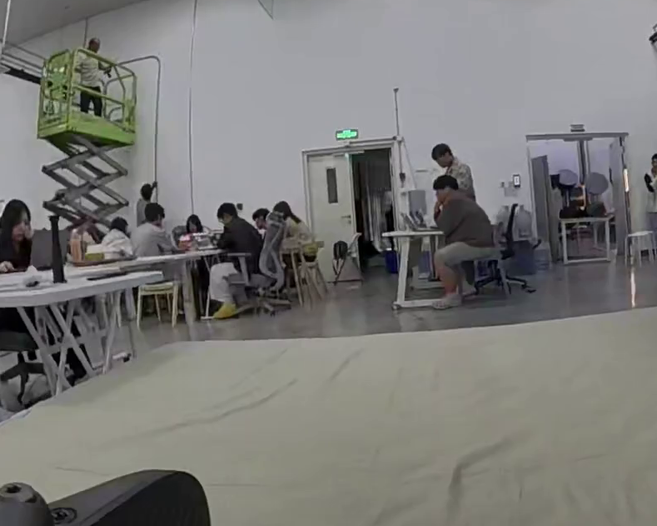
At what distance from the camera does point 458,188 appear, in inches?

around 171.9 in

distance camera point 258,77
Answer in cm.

around 741.4 cm

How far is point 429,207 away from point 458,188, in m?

around 2.640 m

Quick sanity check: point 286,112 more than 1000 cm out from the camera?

no

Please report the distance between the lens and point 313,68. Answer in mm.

around 7227 mm

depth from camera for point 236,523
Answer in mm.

around 526 mm

